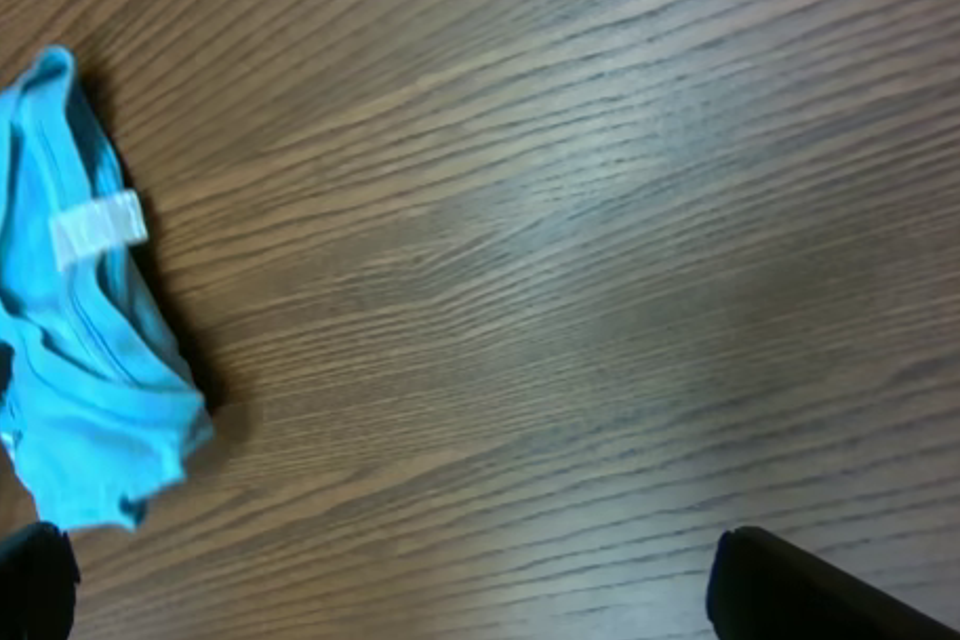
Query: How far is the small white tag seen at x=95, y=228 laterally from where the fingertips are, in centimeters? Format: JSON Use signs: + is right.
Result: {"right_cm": -15.2}
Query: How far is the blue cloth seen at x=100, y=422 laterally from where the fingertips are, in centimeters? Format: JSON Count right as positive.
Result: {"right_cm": -14.8}
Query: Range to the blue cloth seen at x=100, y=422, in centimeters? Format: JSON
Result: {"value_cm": 34.2}
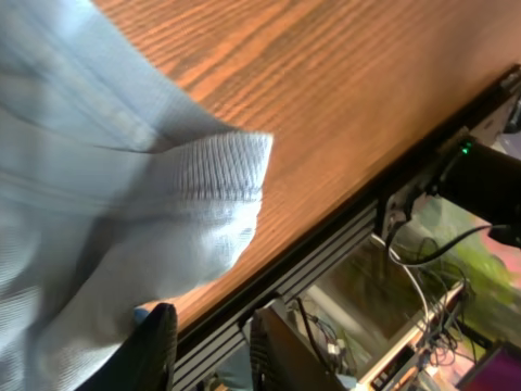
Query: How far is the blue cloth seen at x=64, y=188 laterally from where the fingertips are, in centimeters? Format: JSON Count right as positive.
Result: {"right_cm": -6.9}
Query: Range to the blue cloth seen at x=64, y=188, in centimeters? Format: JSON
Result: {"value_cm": 16.2}
